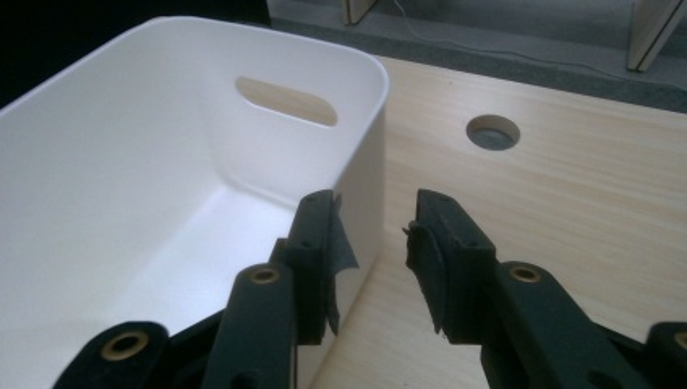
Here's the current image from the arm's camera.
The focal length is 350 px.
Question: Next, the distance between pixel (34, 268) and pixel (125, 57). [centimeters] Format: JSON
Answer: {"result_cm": 14}

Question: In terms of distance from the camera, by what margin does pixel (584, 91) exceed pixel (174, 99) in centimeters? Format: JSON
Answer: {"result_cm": 95}

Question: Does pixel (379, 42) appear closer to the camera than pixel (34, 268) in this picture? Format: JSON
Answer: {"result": false}

